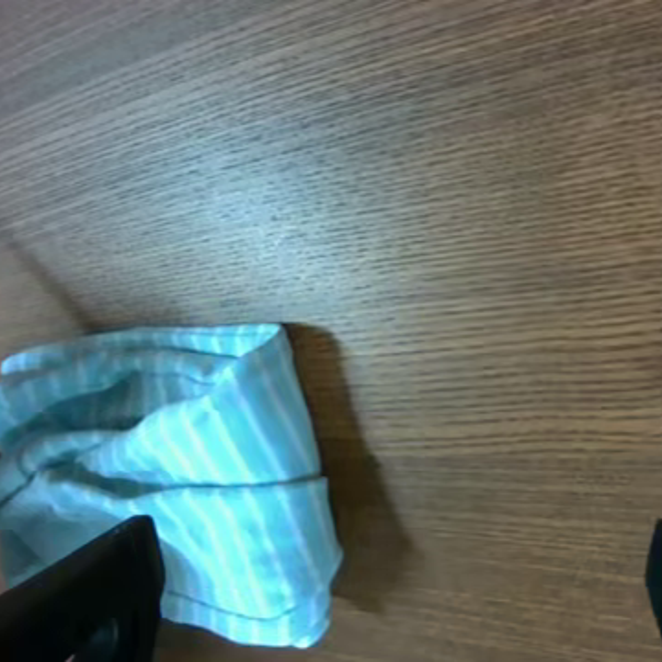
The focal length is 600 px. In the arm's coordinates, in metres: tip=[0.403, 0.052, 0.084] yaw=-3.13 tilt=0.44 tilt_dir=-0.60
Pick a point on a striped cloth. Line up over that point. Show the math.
Striped cloth: at (124, 431)
Going straight down, the gripper lands at: (532, 390)
Error right in the image ≈ -0.138 m
Error up in the image ≈ -0.022 m
Image right, in the arm's axes = (cos(yaw), sin(yaw)) = (cos(-3.13), sin(-3.13)) = (-1.000, -0.012)
Image up, in the arm's axes = (-sin(yaw), cos(yaw)) = (0.012, -1.000)
Move = error right × image right + error up × image up = -0.138 × (-1.000, -0.012) + (-0.022) × (0.012, -1.000) = (0.138, 0.024) m
New position = tip + move = (0.403, 0.052) + (0.138, 0.024) = (0.541, 0.076) m
Distance to move = √(0.138² + 0.024²) = 0.140 m
Lined up before the move (within 0.02 m)? 0.140 ≥ 0.02, so no
